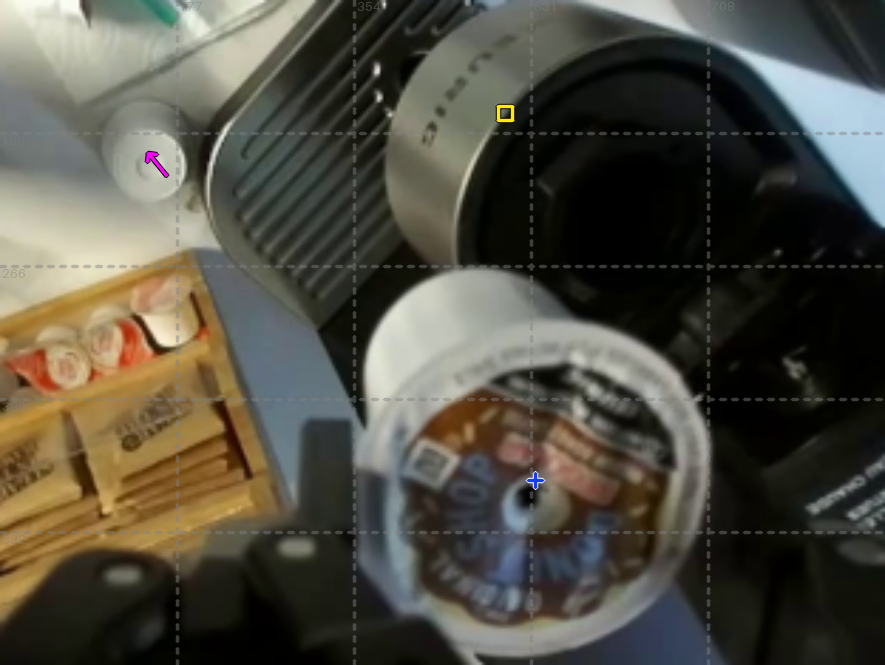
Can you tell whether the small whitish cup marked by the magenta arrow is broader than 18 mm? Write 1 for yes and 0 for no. 1
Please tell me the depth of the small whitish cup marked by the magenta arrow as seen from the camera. 569 mm.
